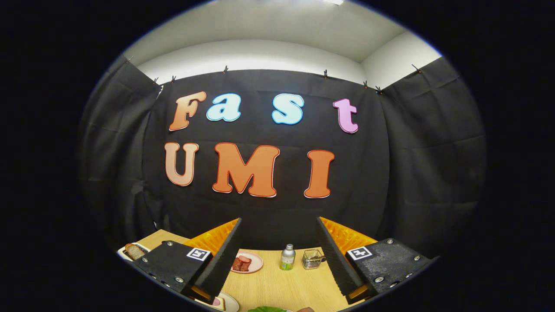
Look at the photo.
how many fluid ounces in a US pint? There are 16 US fluid ounces in a US pint.
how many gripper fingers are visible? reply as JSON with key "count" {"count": 2}
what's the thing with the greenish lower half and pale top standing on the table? It's a small bottle.
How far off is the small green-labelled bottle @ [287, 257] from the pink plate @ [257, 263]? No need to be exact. 19 cm
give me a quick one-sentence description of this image A fisheye view past two gripper fingers shows a wooden table with a few food-like items and a small bottle, in front of a black cloth backdrop with colourful letters on it.
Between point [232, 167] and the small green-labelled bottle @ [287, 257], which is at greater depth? point [232, 167]
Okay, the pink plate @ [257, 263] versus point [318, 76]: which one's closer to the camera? the pink plate @ [257, 263]
